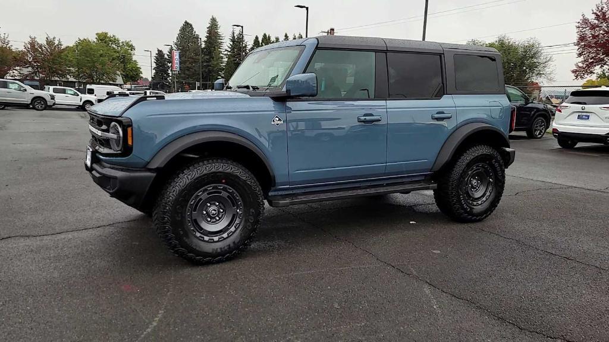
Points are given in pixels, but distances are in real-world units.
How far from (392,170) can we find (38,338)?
130 inches

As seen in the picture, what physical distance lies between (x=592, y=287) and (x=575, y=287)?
0.13 metres

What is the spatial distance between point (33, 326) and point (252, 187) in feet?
5.84

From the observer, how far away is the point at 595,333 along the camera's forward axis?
8.65 ft

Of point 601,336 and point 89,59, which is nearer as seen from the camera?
point 601,336

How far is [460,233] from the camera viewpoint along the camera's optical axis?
4543mm

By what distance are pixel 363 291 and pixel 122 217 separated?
3.09 meters

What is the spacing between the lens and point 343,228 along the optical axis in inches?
183

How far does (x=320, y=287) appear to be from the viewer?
3193 mm

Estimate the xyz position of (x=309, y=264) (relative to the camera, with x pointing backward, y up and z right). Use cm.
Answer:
(-363, -80, 4)

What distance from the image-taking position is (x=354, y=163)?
416 centimetres

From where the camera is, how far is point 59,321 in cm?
263

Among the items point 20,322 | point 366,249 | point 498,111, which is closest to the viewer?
point 20,322

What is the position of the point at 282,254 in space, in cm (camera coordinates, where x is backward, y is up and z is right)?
(-386, -76, -20)

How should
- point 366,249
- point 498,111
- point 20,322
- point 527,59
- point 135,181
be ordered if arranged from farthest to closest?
point 527,59
point 498,111
point 366,249
point 135,181
point 20,322

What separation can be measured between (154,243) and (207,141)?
128 cm

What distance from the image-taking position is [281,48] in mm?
4434

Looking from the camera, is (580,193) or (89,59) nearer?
(580,193)

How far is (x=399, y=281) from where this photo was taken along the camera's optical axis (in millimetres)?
3314

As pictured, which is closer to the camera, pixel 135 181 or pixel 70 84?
pixel 135 181

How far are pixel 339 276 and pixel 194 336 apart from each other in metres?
1.29

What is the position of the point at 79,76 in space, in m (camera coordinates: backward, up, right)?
(-57.72, 12.91, -30.56)

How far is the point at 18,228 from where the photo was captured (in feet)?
14.2
